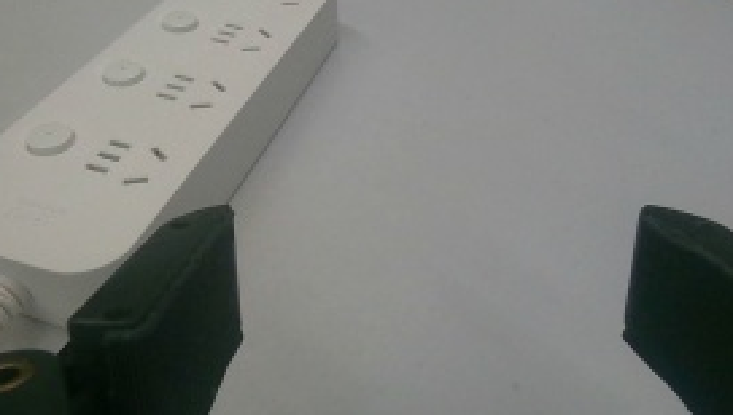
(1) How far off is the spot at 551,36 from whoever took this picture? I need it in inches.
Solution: 13.4 inches.
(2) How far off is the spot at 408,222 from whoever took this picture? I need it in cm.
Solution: 22.8 centimeters.
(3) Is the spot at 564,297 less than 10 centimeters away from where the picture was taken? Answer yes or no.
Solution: No.
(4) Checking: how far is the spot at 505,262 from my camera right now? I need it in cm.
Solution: 21.8 centimeters.
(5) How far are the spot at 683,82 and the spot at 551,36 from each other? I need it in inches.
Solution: 3.0 inches.
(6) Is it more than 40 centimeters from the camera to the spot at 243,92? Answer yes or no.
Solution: No.
